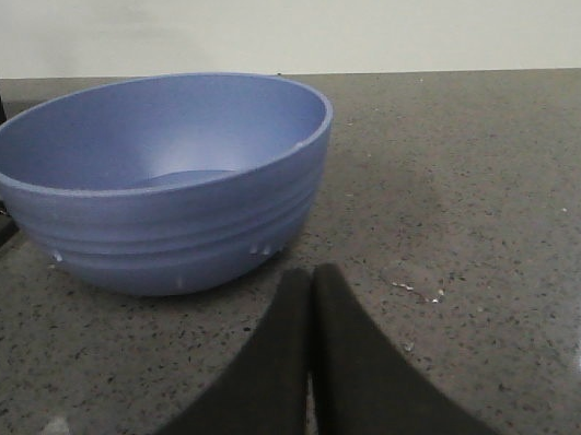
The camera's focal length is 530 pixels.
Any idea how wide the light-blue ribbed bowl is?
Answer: About 11.9 centimeters
